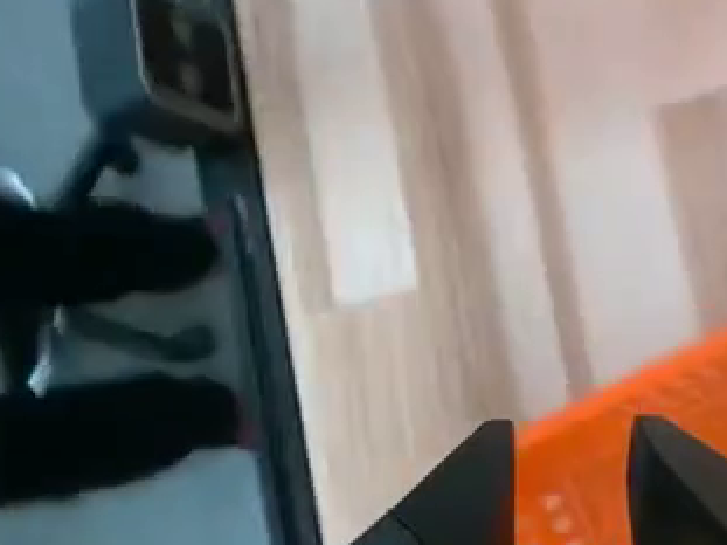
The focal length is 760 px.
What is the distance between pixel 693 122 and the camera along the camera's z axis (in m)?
0.222

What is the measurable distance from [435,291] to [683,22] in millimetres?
118

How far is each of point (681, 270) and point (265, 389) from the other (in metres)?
0.155

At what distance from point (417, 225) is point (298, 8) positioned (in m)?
0.099

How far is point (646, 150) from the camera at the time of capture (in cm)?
22.8

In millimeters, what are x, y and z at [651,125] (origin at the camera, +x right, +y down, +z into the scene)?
(90, -47, 228)

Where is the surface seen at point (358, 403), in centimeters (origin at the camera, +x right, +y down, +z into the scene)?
(-0.1, 4.7, 26.9)

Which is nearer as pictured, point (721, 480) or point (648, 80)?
point (721, 480)

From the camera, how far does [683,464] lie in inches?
3.15

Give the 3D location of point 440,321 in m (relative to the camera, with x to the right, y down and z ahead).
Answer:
(0.027, 0.017, 0.257)

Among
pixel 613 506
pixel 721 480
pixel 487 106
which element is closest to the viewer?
pixel 721 480

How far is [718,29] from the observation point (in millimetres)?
221

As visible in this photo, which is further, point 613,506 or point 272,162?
point 272,162

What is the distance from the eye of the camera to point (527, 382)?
23.9 cm

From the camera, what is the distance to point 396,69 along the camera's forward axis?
0.275m

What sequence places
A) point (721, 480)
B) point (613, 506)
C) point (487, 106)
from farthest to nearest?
point (487, 106) > point (613, 506) > point (721, 480)

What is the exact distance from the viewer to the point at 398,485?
0.845 feet

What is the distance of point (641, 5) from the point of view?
0.234 m

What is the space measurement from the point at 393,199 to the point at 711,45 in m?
0.116

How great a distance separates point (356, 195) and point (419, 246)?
0.104 feet

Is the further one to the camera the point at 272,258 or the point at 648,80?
the point at 272,258

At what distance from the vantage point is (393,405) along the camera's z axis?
26.2 cm

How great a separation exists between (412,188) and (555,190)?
0.169 ft
